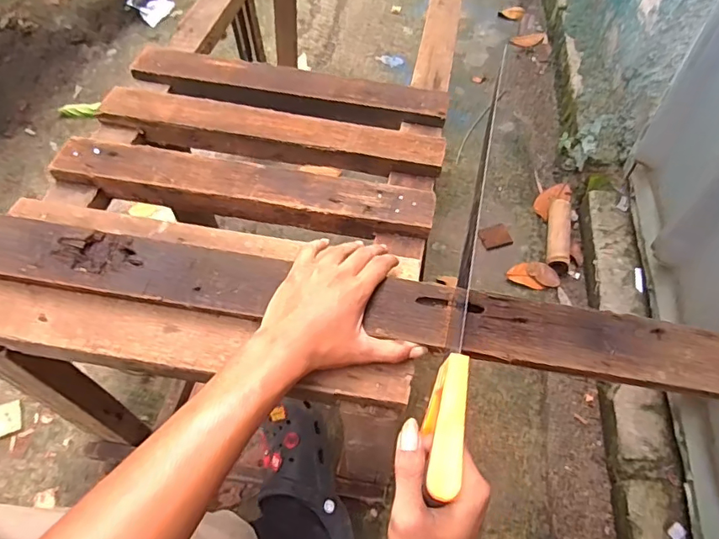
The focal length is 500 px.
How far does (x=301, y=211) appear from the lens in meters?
0.588

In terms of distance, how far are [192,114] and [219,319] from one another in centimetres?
32.4

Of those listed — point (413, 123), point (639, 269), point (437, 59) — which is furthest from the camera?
point (639, 269)

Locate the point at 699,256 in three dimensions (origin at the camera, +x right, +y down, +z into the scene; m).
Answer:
(0.534, -0.021, 0.747)

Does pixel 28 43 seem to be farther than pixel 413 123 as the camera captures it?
Yes

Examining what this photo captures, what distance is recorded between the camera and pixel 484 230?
1.115 meters

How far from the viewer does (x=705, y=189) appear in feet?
2.460

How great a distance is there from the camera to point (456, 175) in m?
1.218

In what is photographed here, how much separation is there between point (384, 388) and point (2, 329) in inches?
14.48

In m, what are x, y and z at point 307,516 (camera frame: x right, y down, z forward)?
(-0.067, 0.323, 0.660)

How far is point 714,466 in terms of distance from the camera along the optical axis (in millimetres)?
679

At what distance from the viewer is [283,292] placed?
0.461 m

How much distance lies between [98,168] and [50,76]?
39.92 inches

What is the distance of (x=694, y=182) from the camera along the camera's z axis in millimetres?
785

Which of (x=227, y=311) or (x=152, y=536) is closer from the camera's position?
(x=152, y=536)

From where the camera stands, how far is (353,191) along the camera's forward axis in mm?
602

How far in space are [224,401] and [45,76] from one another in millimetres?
1395

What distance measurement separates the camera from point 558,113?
1363 millimetres

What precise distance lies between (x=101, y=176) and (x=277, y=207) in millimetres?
212

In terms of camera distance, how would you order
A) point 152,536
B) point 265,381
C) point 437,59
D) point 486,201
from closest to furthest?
point 152,536 < point 265,381 < point 437,59 < point 486,201

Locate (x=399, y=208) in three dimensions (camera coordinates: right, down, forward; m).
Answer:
(0.049, -0.073, 0.591)

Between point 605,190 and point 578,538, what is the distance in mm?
737

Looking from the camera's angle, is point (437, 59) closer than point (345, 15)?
Yes
